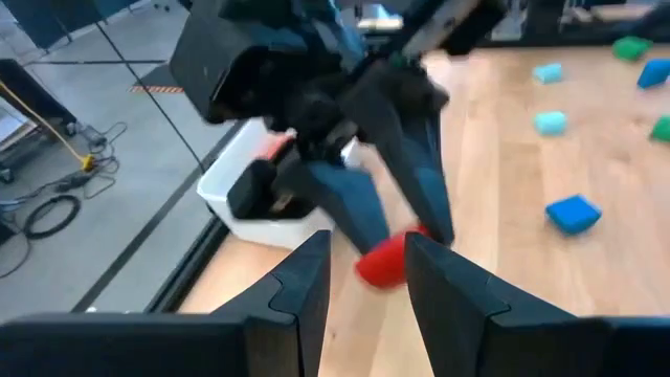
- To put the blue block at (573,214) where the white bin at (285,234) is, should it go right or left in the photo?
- left
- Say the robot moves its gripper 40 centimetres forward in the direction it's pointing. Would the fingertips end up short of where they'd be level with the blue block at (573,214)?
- no
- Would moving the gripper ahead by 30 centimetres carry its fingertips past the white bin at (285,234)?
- yes
